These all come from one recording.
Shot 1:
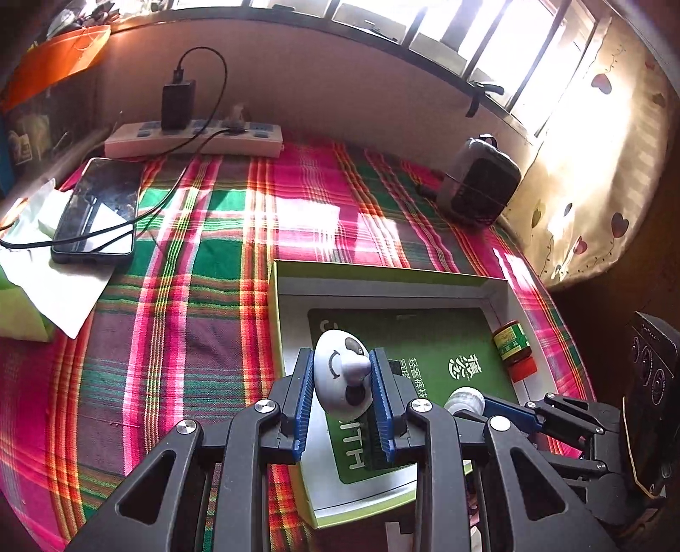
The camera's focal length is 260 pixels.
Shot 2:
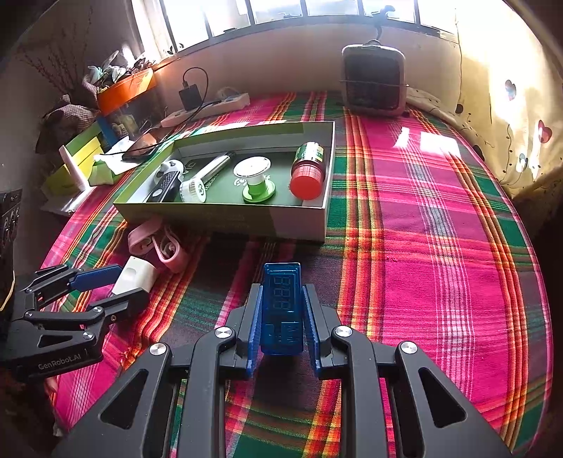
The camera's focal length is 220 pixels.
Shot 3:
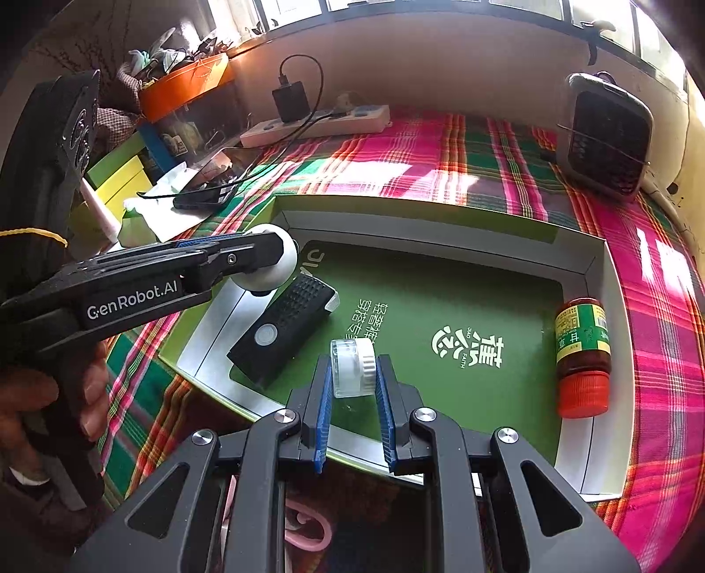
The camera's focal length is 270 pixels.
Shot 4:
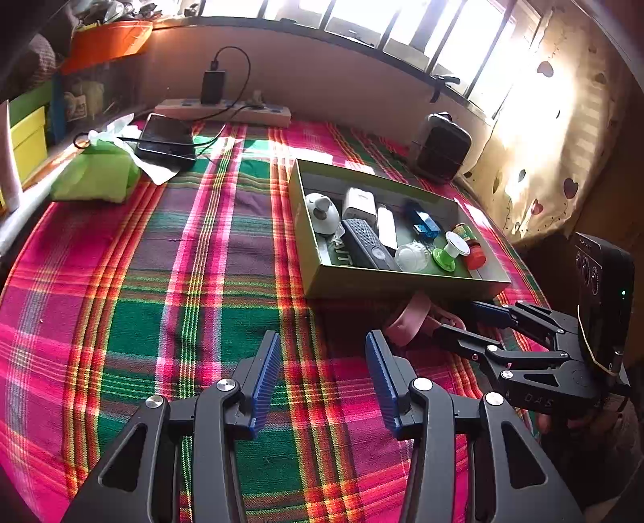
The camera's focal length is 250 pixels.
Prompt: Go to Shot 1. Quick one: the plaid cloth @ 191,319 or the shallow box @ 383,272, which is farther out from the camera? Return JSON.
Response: {"estimate": "shallow box"}

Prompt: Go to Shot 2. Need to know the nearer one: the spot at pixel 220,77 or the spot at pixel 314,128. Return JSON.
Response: {"estimate": "spot at pixel 314,128"}

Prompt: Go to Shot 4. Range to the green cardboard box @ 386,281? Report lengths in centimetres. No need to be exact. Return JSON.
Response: {"estimate_cm": 17}

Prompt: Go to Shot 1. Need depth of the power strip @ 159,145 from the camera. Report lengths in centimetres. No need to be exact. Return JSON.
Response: {"estimate_cm": 23}

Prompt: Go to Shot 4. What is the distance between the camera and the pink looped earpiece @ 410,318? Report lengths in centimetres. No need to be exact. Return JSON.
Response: {"estimate_cm": 16}

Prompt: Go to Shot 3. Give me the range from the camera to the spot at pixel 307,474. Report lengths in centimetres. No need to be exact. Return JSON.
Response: {"estimate_cm": 6}

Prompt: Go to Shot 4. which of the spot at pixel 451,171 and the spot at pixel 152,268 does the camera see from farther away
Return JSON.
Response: {"estimate": "spot at pixel 451,171"}

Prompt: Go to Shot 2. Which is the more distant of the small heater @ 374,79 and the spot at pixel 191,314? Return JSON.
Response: {"estimate": "small heater @ 374,79"}

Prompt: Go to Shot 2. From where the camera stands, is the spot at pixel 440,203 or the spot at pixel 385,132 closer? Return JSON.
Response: {"estimate": "spot at pixel 440,203"}

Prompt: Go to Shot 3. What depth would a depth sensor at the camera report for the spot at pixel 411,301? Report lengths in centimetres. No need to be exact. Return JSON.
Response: {"estimate_cm": 16}

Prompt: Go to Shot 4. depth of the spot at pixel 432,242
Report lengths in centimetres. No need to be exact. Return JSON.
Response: {"estimate_cm": 28}

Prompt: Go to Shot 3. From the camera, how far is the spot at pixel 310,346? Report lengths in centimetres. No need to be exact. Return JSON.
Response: {"estimate_cm": 15}

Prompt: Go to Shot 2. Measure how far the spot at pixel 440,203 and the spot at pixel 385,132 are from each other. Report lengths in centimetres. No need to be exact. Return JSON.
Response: {"estimate_cm": 16}

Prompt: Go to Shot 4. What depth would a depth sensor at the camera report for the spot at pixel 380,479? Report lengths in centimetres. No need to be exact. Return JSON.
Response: {"estimate_cm": 11}

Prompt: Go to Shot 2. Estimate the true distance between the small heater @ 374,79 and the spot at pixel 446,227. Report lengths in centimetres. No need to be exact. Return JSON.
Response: {"estimate_cm": 28}

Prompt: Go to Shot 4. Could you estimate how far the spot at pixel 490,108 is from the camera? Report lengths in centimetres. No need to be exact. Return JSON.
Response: {"estimate_cm": 50}

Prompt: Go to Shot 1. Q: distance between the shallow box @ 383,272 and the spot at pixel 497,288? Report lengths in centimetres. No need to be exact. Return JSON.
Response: {"estimate_cm": 15}

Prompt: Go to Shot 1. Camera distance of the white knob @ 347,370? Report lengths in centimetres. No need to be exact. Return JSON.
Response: {"estimate_cm": 11}

